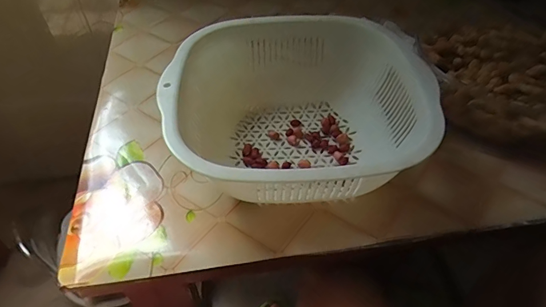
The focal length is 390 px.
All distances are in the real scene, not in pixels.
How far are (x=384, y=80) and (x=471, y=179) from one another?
0.15 metres

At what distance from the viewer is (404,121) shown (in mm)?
403

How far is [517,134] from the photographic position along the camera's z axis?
448 millimetres

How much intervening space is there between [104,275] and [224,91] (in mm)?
248

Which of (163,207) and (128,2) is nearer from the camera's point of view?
(163,207)

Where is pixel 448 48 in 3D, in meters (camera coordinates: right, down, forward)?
(0.245, -0.146, 0.541)

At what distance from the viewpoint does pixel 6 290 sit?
0.98 meters

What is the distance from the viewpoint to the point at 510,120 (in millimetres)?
436

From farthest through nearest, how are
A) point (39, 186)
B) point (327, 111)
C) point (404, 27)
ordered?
point (39, 186) > point (404, 27) > point (327, 111)

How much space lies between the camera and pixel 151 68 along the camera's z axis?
1.937 ft

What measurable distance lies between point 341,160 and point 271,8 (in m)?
0.34

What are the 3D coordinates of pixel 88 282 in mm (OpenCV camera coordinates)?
(-168, 118, 359)

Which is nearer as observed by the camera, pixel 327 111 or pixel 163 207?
pixel 163 207

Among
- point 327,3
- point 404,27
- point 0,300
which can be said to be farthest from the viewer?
point 0,300

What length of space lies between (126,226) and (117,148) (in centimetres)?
11.5

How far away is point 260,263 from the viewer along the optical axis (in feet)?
1.23

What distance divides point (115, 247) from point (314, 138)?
25.1 centimetres

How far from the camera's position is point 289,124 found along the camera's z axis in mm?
496

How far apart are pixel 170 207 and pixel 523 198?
385 mm

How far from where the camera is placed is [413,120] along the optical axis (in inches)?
15.30

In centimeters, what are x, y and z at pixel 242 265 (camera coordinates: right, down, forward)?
(-2.9, 10.7, 37.3)

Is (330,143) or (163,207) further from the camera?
(330,143)

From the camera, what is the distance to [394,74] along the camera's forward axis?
17.40 inches
